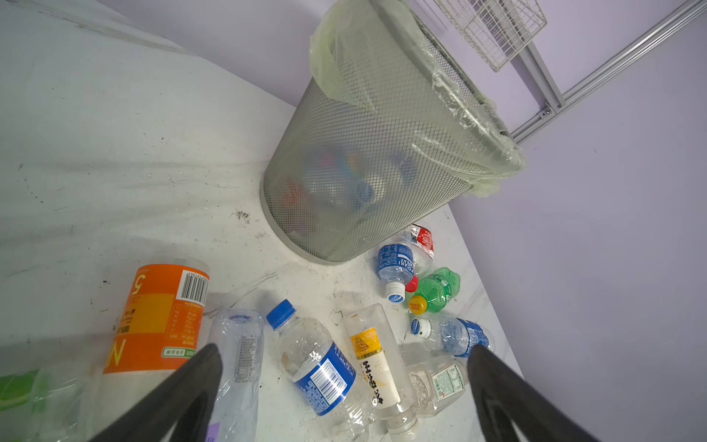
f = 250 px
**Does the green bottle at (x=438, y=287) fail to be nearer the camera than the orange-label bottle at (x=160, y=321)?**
yes

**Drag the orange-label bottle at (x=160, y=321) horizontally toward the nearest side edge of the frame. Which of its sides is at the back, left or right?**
right

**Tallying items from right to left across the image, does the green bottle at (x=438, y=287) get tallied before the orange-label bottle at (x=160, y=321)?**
yes

